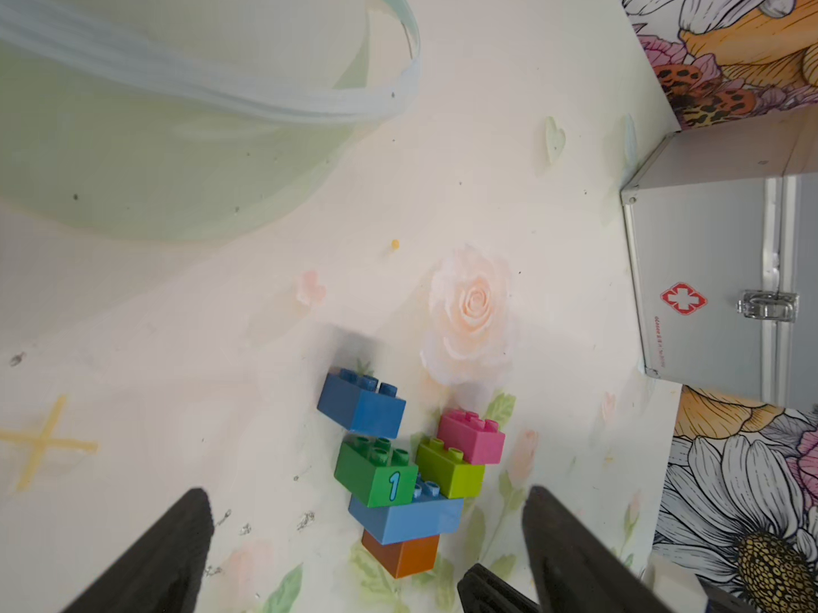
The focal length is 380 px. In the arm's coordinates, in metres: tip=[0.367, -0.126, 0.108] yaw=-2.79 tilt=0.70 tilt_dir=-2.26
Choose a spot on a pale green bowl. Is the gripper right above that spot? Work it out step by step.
Pale green bowl: pixel (75, 144)
Where the gripper would land: (240, 385)
Offset right in the image ~ -0.053 m
Offset up in the image ~ 0.095 m
Image right, in the arm's axes = (cos(yaw), sin(yaw)) = (cos(-2.79), sin(-2.79)) = (-0.939, -0.344)
Image up, in the arm's axes = (-sin(yaw), cos(yaw)) = (0.344, -0.939)
Move = offset right * image right + offset up * image up = -0.053 * (-0.939, -0.344) + 0.095 * (0.344, -0.939) = (0.082, -0.071) m
Target = tip + move = (0.367, -0.126) + (0.082, -0.071) = (0.449, -0.197) m
Distance to move = sqrt(0.082**2 + (-0.071)**2) = 0.108 m
Lined up (within 0.02 m)? 0.108 >= 0.02, so no
